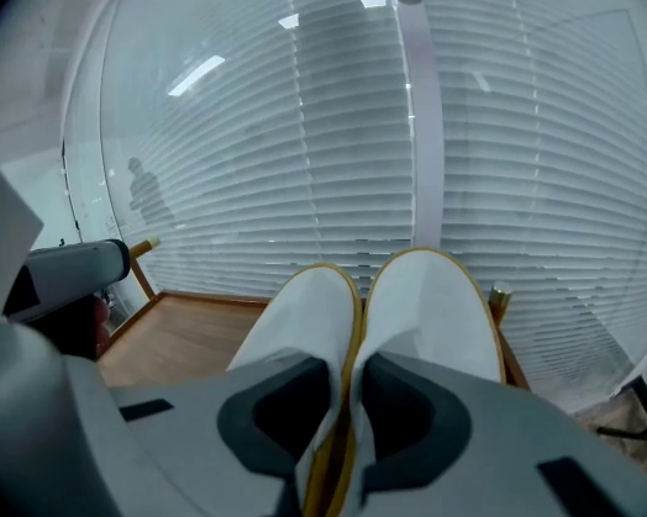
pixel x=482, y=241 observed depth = 20cm
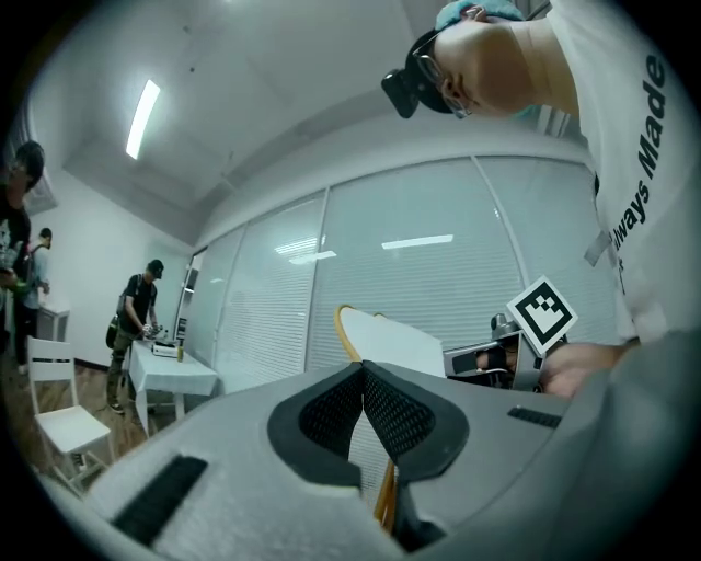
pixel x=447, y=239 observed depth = 72cm
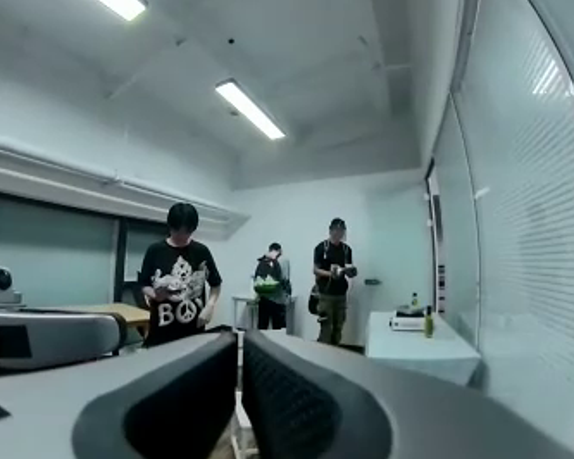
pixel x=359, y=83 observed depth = 286cm
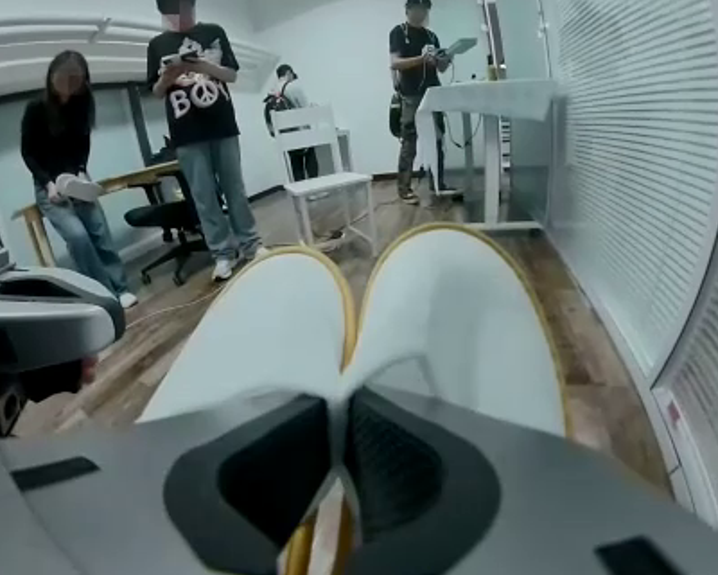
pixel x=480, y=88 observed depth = 93cm
